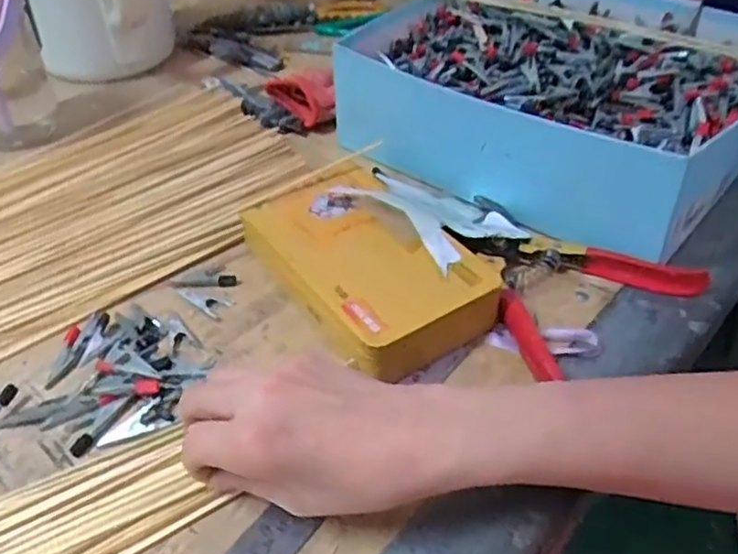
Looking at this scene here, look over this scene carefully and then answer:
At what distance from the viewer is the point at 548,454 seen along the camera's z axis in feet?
1.07

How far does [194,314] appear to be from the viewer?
18.55 inches

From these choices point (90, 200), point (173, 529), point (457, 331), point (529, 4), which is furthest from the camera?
point (529, 4)

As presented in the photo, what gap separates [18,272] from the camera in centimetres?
49.5

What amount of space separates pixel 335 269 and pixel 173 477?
15.6cm

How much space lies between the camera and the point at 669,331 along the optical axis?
17.37 inches

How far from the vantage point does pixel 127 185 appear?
1.886ft

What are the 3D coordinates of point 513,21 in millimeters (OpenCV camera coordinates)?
(137, -242, 644)

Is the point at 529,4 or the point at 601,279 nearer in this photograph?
the point at 601,279

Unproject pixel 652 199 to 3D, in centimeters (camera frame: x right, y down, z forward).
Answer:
(19.2, -5.3, 46.3)

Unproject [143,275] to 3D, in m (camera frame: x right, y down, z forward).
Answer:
(-0.165, -0.001, 0.502)

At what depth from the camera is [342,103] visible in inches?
23.75

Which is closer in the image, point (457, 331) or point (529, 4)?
point (457, 331)

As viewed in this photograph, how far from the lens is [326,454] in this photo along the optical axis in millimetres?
306

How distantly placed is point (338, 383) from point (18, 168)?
0.39 m

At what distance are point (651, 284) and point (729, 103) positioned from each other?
6.71 inches

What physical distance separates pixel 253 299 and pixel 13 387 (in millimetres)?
158

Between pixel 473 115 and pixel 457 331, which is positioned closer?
pixel 457 331

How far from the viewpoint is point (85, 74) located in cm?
75.0

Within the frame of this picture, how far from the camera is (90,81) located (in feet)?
2.44

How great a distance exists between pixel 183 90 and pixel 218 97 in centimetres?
7.4

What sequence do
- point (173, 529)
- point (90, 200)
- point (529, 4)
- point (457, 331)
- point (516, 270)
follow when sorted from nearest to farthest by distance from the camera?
point (173, 529)
point (457, 331)
point (516, 270)
point (90, 200)
point (529, 4)

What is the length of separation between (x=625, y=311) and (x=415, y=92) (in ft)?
0.74
